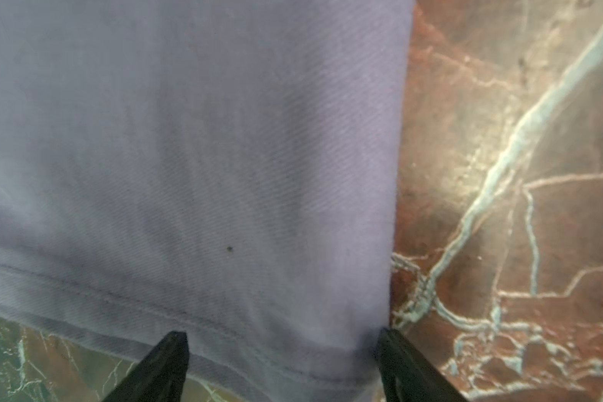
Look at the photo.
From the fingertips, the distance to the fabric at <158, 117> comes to 9 centimetres.
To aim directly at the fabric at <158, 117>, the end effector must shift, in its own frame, up.
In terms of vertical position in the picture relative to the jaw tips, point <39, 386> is further down.
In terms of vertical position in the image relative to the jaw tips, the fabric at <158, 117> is further up.
